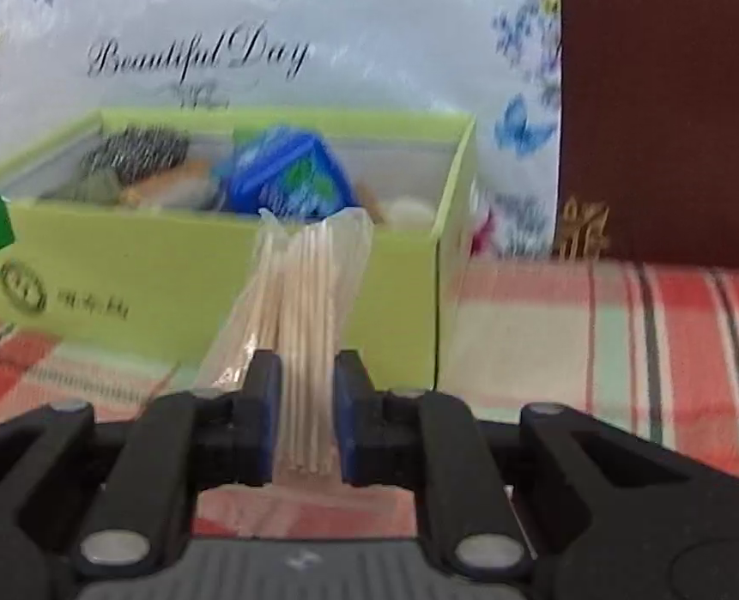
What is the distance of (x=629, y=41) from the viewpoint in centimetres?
32.8

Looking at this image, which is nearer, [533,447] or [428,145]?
[533,447]

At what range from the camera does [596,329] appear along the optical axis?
13.00 inches

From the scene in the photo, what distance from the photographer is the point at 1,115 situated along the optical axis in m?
0.45

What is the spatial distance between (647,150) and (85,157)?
382mm

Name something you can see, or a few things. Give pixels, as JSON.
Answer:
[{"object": "toothpick bag", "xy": [305, 306]}]

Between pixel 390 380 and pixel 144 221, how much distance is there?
0.434 ft

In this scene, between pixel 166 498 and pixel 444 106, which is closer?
pixel 166 498

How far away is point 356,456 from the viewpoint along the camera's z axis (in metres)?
0.10

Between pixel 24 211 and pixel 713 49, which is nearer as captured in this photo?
pixel 24 211

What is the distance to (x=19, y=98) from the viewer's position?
438 mm

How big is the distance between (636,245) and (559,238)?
0.05 m

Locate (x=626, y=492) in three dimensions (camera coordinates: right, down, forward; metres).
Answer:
(0.031, 0.023, 0.070)

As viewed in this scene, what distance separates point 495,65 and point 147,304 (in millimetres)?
238

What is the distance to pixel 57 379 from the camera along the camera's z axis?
0.31 meters

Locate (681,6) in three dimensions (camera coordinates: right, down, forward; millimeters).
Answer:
(186, -161, 309)

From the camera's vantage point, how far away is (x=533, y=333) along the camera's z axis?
33.3cm

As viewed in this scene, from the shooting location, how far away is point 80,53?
407 mm
